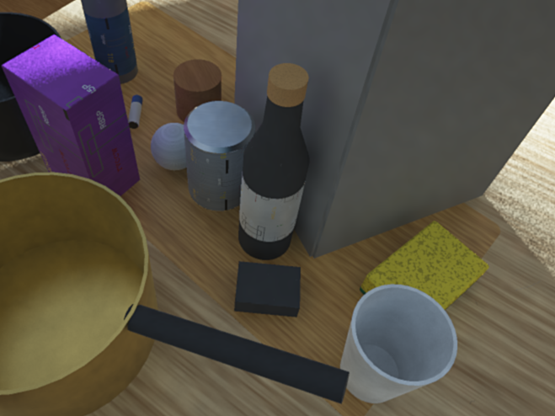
Question: Checking: how far is the box seen at [75, 114] from my camera right now, in millimeters? Spell it out.
Answer: Four hundred thirty-nine millimetres

Question: Identify the one closer to the camera: the pot seen at [53, 304] or the point at [349, 35].
Answer: The point at [349, 35]

Question: Please tell me the depth of the point at [24, 411] as seen from the camera. Measure in millimeters. Spell it out.
Answer: Three hundred seventy-seven millimetres

Question: Which has the lower depth value, the block seen at [268, 289] or the point at [525, 160]?
Answer: The block seen at [268, 289]

Question: Need depth of the cylinder seen at [195, 85] from the camera. Measure in millimeters. Spell it out.
Answer: Six hundred eight millimetres

Question: Give the depth of the point at [7, 280] relative to the camera. Measure in millimeters. Spell it out.
Answer: Four hundred ninety-five millimetres

